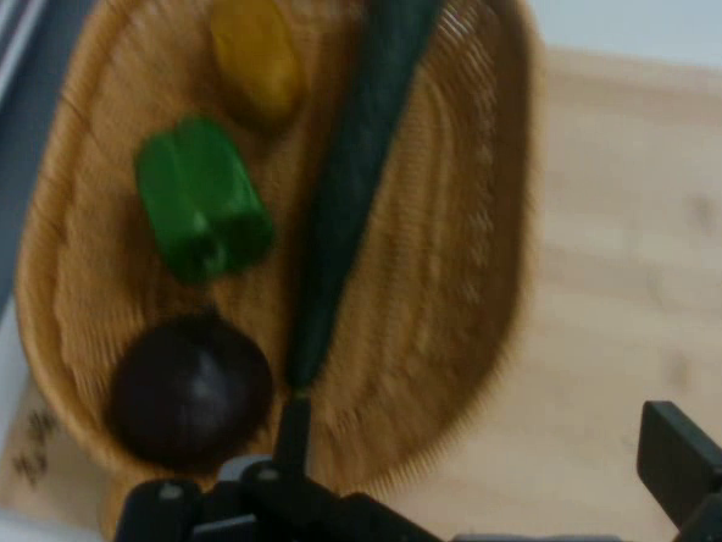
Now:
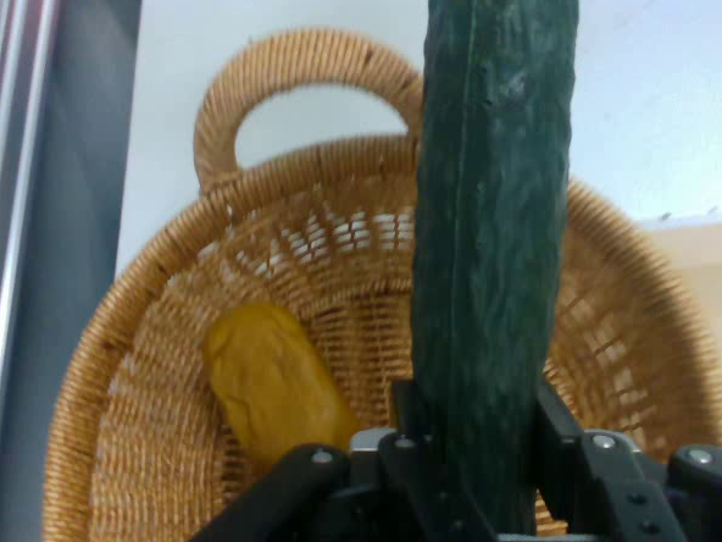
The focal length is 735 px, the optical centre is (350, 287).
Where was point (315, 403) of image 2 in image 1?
[279, 53]
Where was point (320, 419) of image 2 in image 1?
[279, 62]
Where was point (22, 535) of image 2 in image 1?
[18, 147]
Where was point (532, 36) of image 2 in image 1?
out of view
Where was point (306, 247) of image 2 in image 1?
out of view
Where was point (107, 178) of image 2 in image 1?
out of view
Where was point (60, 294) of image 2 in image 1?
out of view
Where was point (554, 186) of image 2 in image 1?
out of view
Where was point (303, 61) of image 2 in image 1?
out of view
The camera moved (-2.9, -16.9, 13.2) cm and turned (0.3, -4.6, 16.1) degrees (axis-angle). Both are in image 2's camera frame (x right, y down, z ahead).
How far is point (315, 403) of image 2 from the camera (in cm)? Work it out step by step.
Match in image 1: (279, 53)
Lens distortion: small
Corrected for the turn = (279, 53) rotated by (-0.3, 4.6, -16.1) degrees = (277, 79)
Disparity in y = 79 - 403 = -324 px
Pixels from centre = 79 - 287 = -208 px
Depth = (focal length * move down - pixels from centre * move ahead) / disparity = (735 * (-16.9) - (-208) * 13.2) / (-324) = (-12421.5 - (-2745.6)) / (-324) = -9675.9 / (-324) = 29.9 cm
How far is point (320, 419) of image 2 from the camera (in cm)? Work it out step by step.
Match in image 1: (279, 62)
Lens distortion: small
Corrected for the turn = (279, 62) rotated by (-0.3, 4.6, -16.1) degrees = (279, 88)
Disparity in y = 88 - 419 = -331 px
Pixels from centre = 88 - 287 = -199 px
Depth = (focal length * move down - pixels from centre * move ahead) / disparity = (735 * (-16.9) - (-199) * 13.2) / (-331) = (-12421.5 - (-2626.8)) / (-331) = -9794.7 / (-331) = 29.6 cm
